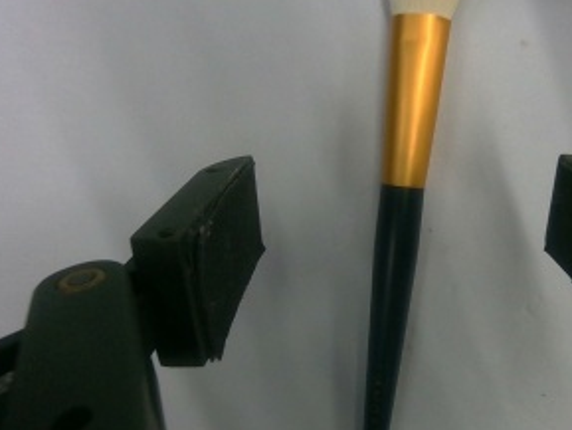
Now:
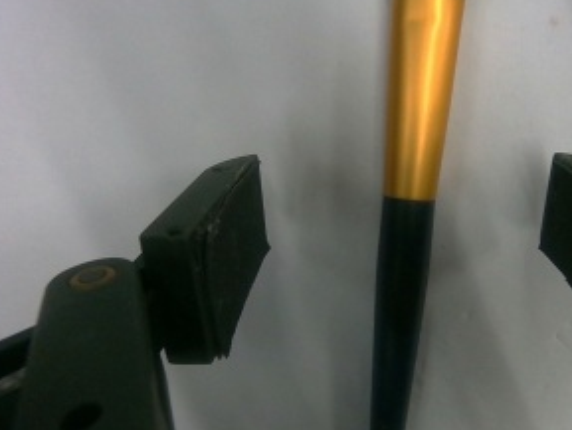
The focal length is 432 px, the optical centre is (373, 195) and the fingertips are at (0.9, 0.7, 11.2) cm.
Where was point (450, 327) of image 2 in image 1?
[435, 301]
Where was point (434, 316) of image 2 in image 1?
[421, 289]
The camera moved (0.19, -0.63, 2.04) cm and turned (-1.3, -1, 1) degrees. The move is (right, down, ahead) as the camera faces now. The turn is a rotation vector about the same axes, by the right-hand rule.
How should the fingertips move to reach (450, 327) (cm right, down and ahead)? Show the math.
Same point in image 1: (435, 301)
Lens distortion: small
Without the rotation = (435, 301) rotated by (1.3, 1, -1) degrees = (444, 290)
Disparity in y = 290 - 327 = -37 px
Pixels from centre = 290 - 195 = 95 px
Depth = (focal length × move down - pixels from centre × move ahead) / disparity = (432 × (-0.63) - 95 × 2.04) / (-37) = (-272.16 - 193.8) / (-37) = -465.96 / (-37) = 12.6 cm
Right of the camera = (x - centre x) × depth / focal length = (450 - 373) × 12.6 / 432 = 2.2 cm
Down from the camera = (y - centre y) × depth / focal length = (327 - 195) × 12.6 / 432 = 3.9 cm
Offset = (right, down, depth) - fingertips = (2.2, 3.9, 12.6) - (0.9, 0.7, 11.2) = (1.3, 3.2, 1.4) cm
Between the fingers? no
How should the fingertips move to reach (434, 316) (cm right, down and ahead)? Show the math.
Same point in image 1: (421, 289)
Lens distortion: small
Without the rotation = (421, 289) rotated by (1.3, 1, -1) degrees = (430, 278)
Disparity in y = 278 - 316 = -38 px
Pixels from centre = 278 - 195 = 83 px
Depth = (focal length × move down - pixels from centre × move ahead) / disparity = (432 × (-0.63) - 83 × 2.04) / (-38) = (-272.16 - 169.32) / (-38) = -441.48 / (-38) = 11.6 cm
Right of the camera = (x - centre x) × depth / focal length = (434 - 373) × 11.6 / 432 = 1.6 cm
Down from the camera = (y - centre y) × depth / focal length = (316 - 195) × 11.6 / 432 = 3.2 cm
Offset = (right, down, depth) - fingertips = (1.6, 3.2, 11.6) - (0.9, 0.7, 11.2) = (0.7, 2.5, 0.4) cm
Between the fingers? no
